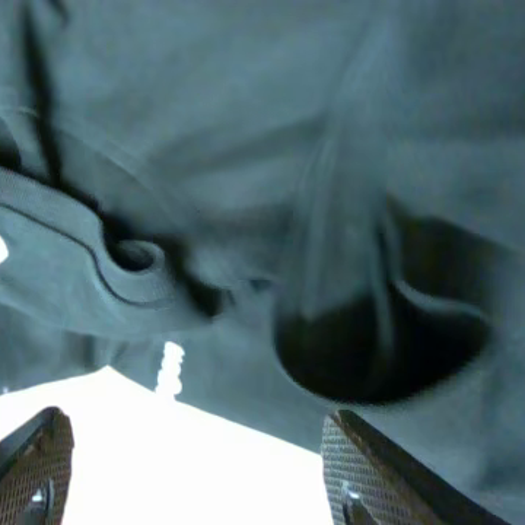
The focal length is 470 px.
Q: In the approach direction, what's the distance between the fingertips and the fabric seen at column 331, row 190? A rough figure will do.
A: That'd be 8 cm.
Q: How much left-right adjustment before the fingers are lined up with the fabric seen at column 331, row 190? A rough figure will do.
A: 4 cm right, more or less.
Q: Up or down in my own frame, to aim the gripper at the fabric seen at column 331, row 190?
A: Move up.
